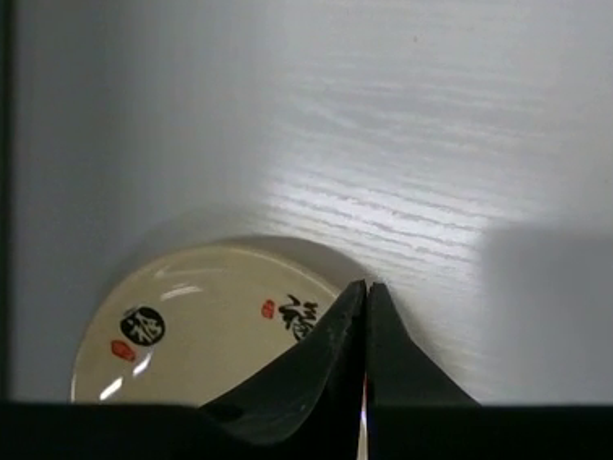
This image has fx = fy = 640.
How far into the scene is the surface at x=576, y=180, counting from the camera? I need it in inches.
Maybe 7 in.

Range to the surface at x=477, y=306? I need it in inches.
Depth: 8 in.

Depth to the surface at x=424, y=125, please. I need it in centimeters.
20 cm or so.

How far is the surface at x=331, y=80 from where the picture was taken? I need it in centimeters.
Roughly 22 cm from the viewpoint.

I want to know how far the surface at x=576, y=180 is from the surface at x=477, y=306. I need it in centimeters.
Roughly 5 cm.

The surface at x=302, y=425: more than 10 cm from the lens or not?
no

